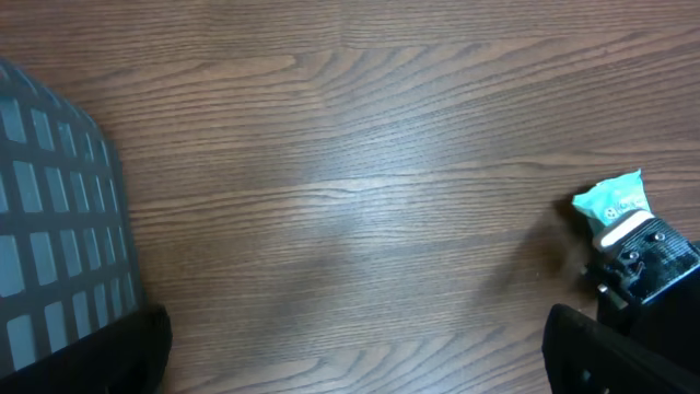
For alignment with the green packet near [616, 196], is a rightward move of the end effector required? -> yes
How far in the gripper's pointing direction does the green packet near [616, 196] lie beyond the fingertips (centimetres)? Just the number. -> 23.4
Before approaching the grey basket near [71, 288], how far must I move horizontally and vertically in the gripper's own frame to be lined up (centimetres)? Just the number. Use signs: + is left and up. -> 15.6, -6.0
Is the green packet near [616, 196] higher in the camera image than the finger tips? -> yes
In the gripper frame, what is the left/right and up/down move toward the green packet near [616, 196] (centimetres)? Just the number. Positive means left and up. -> -25.5, -7.5
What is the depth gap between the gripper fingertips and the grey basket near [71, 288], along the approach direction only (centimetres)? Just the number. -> 8.3
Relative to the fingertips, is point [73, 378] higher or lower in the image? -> lower
